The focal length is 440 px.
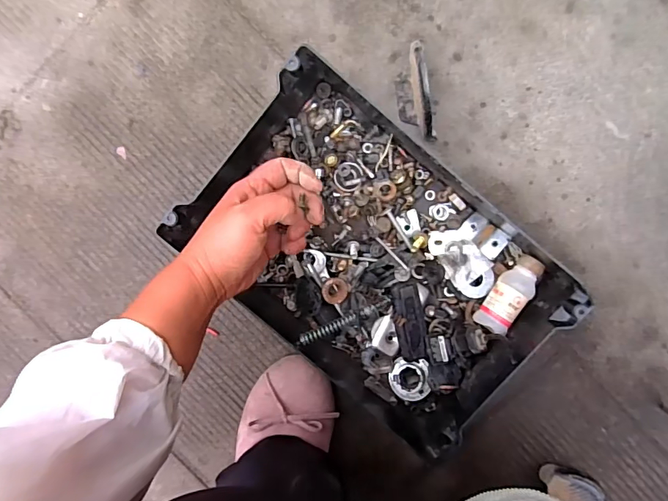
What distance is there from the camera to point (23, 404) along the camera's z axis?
0.890ft

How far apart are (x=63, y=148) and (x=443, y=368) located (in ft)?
1.514

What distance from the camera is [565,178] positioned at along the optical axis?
1.455ft

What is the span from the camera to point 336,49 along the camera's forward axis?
0.449m

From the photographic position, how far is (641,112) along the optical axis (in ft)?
1.410

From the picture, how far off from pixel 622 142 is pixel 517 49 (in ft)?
0.467

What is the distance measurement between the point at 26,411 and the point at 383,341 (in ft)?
0.946

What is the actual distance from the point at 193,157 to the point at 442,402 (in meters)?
0.366

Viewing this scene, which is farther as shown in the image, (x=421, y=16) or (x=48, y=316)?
(x=48, y=316)

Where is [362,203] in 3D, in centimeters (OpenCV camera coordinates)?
(3.0, -4.9, 45.2)

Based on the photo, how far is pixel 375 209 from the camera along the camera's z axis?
0.446m

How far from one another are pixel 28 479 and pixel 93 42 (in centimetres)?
42.2

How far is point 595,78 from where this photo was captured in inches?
16.87

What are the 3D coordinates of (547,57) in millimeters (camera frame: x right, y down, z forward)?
(214, -194, 433)

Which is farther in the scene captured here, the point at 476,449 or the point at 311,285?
the point at 476,449

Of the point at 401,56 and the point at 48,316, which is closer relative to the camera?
the point at 401,56

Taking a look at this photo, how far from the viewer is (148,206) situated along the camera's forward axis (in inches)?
18.91

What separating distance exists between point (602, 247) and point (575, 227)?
0.035 metres

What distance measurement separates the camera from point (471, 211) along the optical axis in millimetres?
441

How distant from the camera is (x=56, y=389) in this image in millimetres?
273

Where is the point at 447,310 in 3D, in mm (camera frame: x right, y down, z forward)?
(118, 62, 454)
